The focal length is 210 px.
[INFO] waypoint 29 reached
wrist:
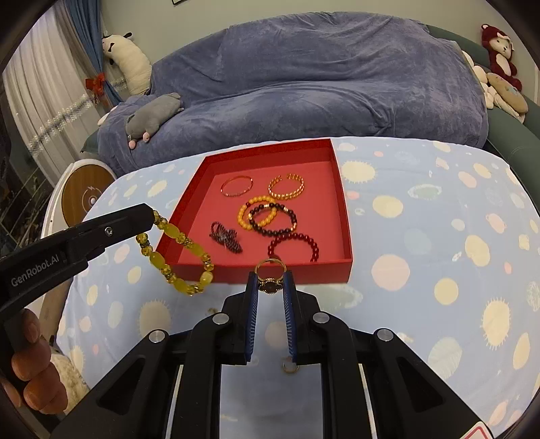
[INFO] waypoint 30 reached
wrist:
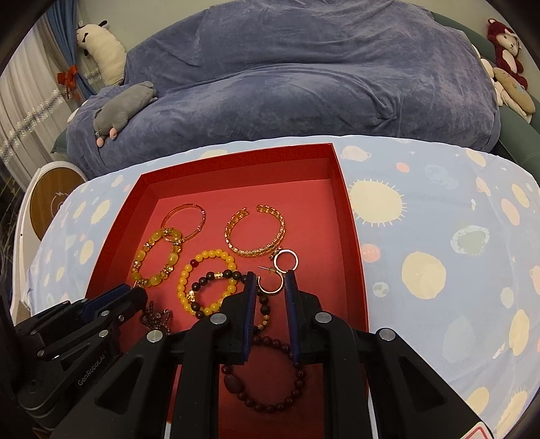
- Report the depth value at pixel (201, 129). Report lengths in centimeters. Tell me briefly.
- 68.3 cm or so.
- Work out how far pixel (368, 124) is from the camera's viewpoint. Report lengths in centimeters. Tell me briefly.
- Approximately 60.5 cm.
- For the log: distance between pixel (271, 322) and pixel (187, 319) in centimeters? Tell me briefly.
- Close to 7.6 cm.
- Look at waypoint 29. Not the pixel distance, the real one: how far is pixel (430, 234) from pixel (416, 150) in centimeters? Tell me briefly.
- Best guess: 22.5 cm.
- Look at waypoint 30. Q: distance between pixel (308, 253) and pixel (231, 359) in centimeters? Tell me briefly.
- It comes to 12.7 cm.
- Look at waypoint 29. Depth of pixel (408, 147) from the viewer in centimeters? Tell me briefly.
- Close to 35.1 cm.
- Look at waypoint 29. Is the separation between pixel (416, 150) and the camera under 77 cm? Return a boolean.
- true
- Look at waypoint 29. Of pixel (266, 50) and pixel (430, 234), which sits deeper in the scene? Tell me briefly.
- Pixel (266, 50), by depth.
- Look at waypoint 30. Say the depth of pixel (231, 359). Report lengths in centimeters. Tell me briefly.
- Looks like 6.6 cm.
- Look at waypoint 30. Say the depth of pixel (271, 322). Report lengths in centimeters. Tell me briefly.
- Its depth is about 15.1 cm.
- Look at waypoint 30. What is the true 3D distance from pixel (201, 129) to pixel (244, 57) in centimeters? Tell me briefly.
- That's roughly 51.5 cm.
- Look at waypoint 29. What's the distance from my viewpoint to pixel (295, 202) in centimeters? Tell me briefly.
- About 31.5 cm.
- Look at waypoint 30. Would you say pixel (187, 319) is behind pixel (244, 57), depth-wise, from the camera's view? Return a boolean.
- false
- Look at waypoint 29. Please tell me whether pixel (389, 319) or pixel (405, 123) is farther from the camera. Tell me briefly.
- The more distant is pixel (405, 123).
